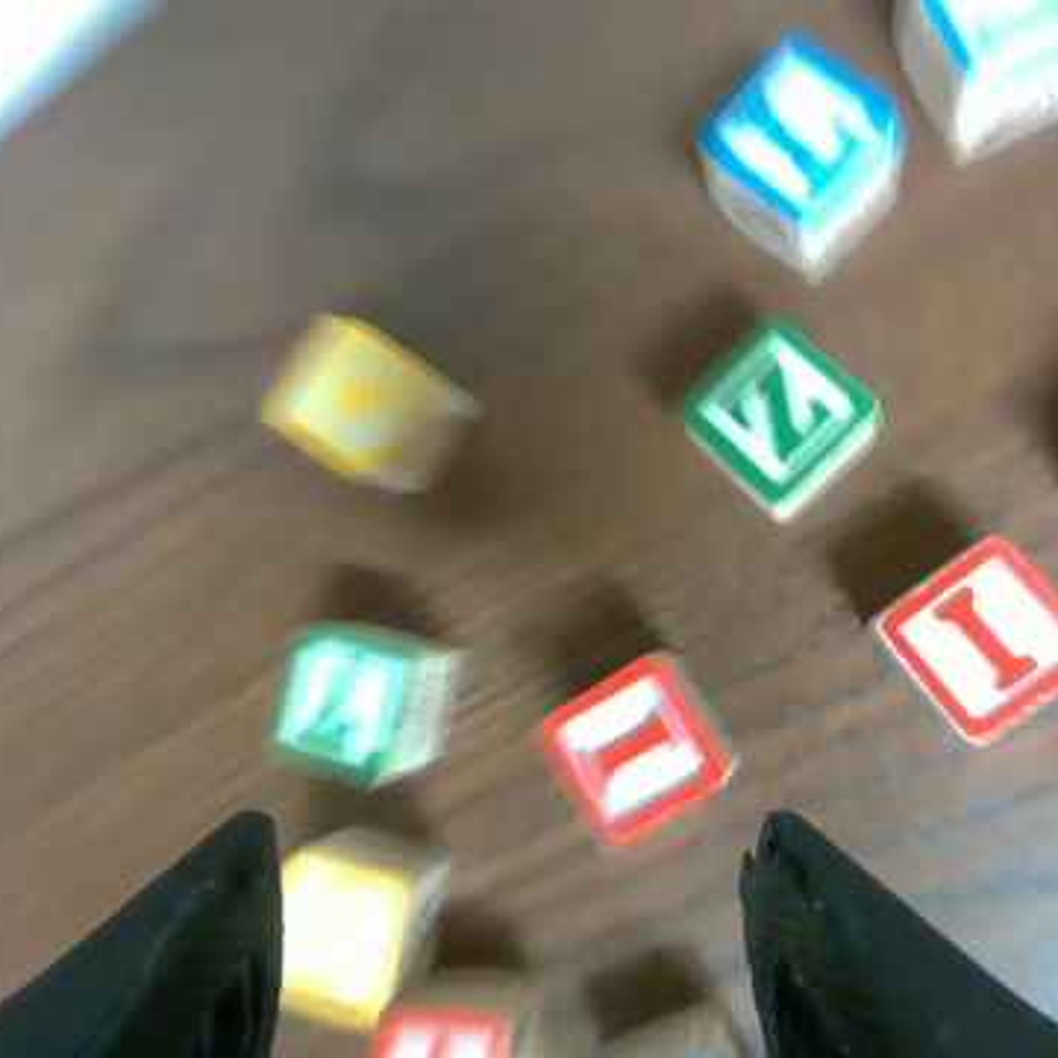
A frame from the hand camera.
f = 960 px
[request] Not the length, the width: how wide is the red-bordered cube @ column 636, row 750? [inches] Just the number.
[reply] 1.3
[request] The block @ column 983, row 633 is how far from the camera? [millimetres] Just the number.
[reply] 182
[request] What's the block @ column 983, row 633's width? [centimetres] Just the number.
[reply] 3.1
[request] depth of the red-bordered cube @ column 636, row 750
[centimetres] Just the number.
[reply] 19.8
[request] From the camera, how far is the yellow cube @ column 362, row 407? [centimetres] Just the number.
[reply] 22.6
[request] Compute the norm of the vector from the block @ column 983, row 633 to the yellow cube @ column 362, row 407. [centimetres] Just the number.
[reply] 14.1
